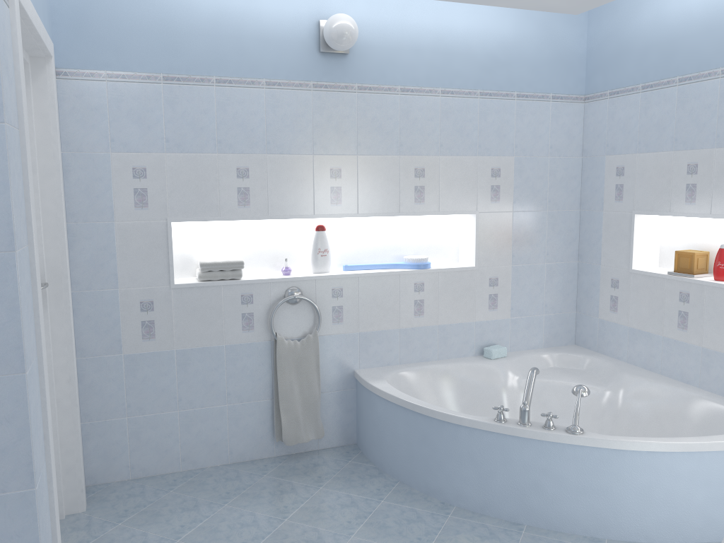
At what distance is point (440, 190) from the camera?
3.66 m

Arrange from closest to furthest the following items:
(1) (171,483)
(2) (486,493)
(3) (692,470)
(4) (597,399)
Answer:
1. (3) (692,470)
2. (2) (486,493)
3. (1) (171,483)
4. (4) (597,399)

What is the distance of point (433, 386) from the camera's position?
3.67m

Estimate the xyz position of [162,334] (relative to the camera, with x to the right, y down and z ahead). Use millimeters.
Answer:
(-1024, 324, 3214)

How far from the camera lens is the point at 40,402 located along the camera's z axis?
191 centimetres

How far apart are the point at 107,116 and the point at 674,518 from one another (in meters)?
3.11

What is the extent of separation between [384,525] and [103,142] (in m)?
2.21

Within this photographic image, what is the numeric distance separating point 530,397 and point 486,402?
2.92ft

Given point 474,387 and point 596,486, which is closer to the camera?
point 596,486

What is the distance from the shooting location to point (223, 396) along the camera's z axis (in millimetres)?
3364

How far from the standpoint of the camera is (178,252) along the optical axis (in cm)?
338

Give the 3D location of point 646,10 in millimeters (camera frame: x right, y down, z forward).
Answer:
(1557, -1425, 3430)

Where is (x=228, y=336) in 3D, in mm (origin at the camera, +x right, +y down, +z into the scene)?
(-712, 348, 3333)

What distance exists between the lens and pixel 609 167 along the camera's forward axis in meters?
3.76

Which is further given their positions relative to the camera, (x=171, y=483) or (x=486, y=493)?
(x=171, y=483)

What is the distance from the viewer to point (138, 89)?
9.94 feet

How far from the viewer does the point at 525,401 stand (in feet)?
9.04

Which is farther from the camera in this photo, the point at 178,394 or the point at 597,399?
the point at 597,399

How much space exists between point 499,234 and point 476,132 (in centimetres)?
63

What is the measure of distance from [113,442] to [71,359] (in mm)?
604

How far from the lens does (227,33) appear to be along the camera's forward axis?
10.3ft

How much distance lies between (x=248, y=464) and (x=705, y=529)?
220 cm

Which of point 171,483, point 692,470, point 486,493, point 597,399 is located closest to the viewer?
point 692,470
